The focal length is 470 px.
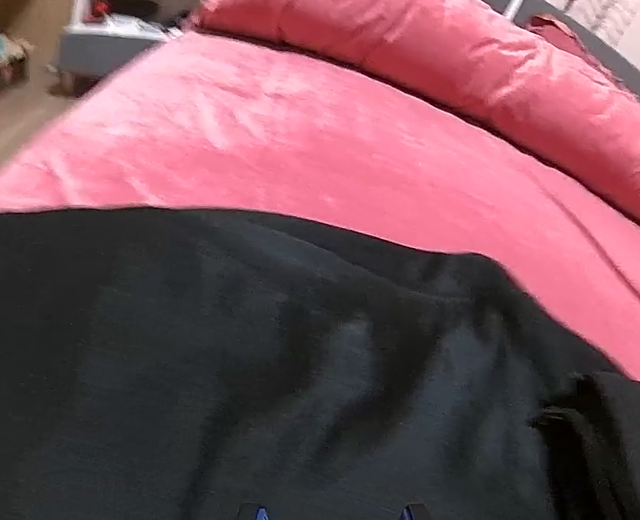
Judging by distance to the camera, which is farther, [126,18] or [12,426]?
[126,18]

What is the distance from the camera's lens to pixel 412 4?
615 millimetres

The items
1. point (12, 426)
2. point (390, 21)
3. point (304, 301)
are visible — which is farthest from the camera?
point (390, 21)

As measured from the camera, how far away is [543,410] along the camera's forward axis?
8.17 inches

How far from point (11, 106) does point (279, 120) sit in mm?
1461

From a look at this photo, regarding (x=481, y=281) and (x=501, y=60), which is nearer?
(x=481, y=281)

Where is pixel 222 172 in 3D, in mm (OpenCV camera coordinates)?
(-65, -61, 312)

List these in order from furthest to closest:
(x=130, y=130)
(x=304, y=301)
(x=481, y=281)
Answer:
(x=130, y=130), (x=481, y=281), (x=304, y=301)

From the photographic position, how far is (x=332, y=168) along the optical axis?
14.50 inches

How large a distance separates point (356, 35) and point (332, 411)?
61.2cm

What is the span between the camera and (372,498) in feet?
0.486

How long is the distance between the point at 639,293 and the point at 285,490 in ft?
1.571

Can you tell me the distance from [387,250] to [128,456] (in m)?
0.179

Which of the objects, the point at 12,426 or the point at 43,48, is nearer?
the point at 12,426

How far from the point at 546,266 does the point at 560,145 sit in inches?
16.08

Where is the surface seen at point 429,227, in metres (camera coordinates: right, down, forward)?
(0.080, -0.026, 0.342)

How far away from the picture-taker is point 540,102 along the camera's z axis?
2.138 ft

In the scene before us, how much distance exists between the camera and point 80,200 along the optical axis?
253 millimetres

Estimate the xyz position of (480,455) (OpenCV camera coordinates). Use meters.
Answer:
(0.070, 0.081, 0.180)

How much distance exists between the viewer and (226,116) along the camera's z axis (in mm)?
400

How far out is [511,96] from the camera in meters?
0.651

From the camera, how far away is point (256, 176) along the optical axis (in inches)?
12.61

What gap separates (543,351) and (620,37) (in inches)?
85.21
